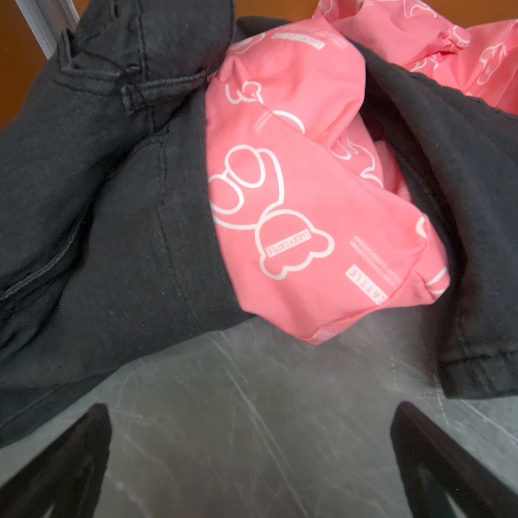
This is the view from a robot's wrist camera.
<question>How far must I push the gripper forward so the fingertips line up with the smooth coral-pink cloth at (297, 179), in mm?</question>
<answer>68 millimeters.</answer>
<question>What left/right and up/down correction puts the smooth coral-pink cloth at (297, 179) dead ahead of the jaws, in mm?</question>
<answer>Right: 20 millimeters, then up: 57 millimeters.</answer>
